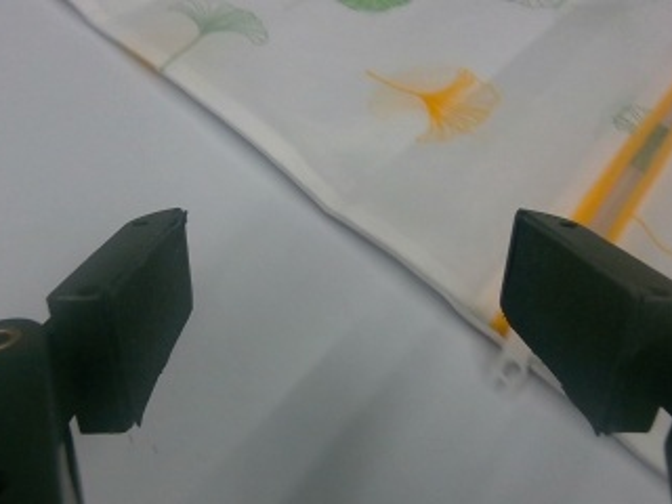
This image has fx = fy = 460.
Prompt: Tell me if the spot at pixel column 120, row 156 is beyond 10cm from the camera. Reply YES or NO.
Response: YES

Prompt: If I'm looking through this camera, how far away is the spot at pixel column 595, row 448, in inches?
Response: About 5.3in from the camera.

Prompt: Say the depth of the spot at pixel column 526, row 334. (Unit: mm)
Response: Somewhere near 100mm.

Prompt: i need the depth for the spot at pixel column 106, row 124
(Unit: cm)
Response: Maybe 19.2cm.

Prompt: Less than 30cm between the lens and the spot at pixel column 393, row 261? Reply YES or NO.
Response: YES

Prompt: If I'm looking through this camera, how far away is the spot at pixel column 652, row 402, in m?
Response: Maybe 0.077m.

